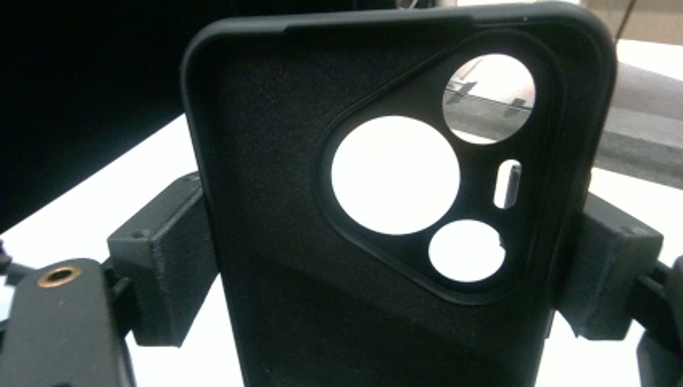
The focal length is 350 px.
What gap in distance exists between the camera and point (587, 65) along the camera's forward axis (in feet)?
0.223

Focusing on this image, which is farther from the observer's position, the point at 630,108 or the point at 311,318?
the point at 630,108

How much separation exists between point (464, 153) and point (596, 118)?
0.090 ft

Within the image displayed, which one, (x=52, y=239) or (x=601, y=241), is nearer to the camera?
(x=601, y=241)

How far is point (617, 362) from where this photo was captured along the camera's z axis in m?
0.249

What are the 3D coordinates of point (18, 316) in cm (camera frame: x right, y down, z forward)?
(-5.6, 2.1, 6.0)

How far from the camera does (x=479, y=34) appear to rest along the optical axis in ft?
0.225

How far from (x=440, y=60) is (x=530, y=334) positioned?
0.072 meters

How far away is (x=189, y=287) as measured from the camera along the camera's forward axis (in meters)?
0.081

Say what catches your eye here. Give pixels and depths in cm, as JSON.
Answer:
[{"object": "case", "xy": [322, 266], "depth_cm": 8.8}]

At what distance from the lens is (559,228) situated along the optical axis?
0.255 feet

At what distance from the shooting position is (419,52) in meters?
0.070

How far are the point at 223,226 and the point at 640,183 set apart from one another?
45.0 centimetres

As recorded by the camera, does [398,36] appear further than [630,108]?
No

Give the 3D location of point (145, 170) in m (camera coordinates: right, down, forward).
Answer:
(-0.290, -0.034, 0.518)

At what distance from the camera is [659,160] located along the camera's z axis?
3.845ft

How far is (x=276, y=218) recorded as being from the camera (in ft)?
0.277
